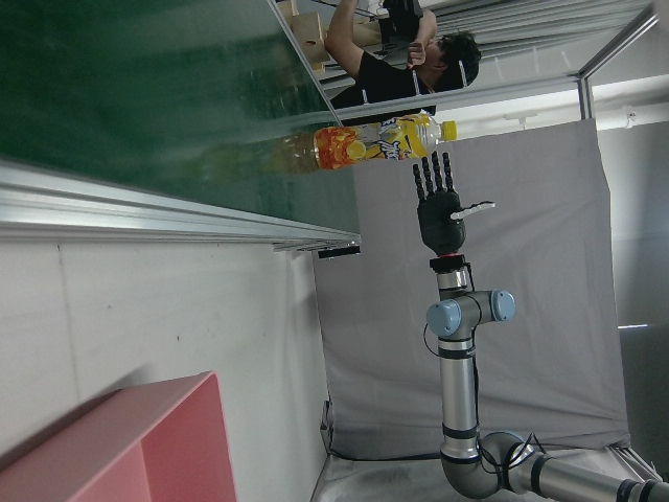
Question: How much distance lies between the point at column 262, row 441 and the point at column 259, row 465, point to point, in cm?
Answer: 4.5 centimeters

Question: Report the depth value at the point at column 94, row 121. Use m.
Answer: 0.210 meters

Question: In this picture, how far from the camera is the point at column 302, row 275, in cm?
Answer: 146.6 centimeters

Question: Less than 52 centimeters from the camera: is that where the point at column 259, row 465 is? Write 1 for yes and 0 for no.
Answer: 0

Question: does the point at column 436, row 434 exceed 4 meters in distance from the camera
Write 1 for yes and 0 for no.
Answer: 0

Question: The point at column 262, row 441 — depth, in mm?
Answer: 954 millimeters

